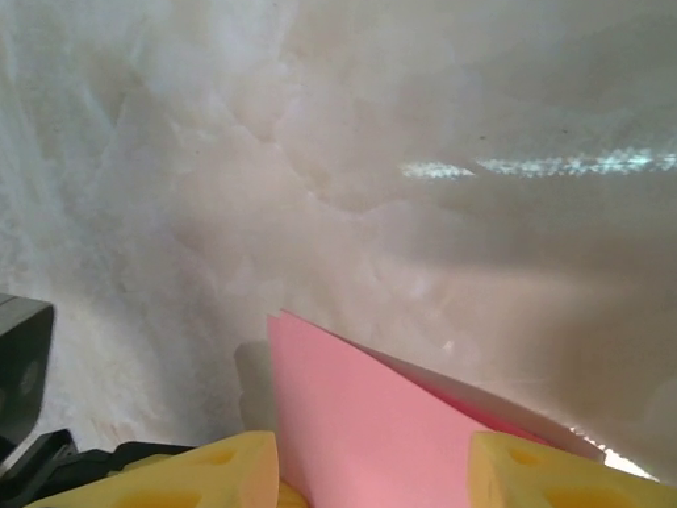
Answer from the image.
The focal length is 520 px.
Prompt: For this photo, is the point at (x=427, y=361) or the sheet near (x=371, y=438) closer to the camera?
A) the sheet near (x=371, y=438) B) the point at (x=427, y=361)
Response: B)

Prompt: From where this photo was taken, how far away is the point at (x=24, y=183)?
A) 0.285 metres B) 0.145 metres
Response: A)

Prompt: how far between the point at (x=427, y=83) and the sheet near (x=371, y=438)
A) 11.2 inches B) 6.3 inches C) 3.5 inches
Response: C)

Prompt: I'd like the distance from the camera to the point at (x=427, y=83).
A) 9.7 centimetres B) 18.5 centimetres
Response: A)

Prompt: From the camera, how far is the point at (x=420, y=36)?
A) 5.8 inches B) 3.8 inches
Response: B)

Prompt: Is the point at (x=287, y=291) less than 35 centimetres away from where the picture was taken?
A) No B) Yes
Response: B)

